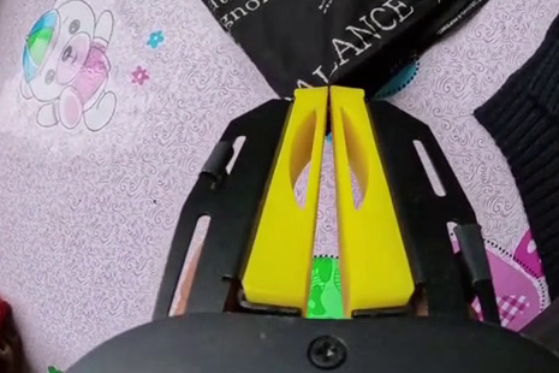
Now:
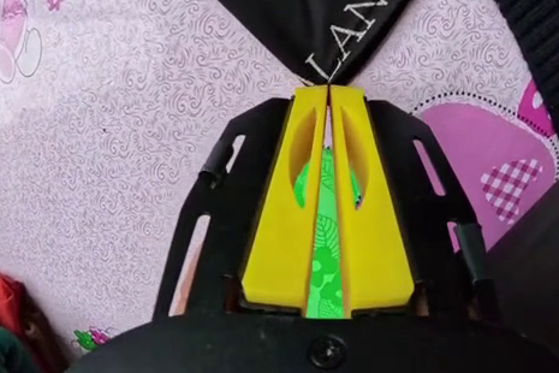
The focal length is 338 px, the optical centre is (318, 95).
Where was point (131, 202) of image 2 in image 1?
[133, 179]
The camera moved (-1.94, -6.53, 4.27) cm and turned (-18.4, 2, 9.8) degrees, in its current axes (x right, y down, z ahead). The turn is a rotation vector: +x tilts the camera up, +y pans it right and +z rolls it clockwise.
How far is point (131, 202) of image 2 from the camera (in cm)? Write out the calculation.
Same point in image 1: (133, 179)
Lens distortion: too large to triangulate
Estimated depth ≈ 22.1 cm
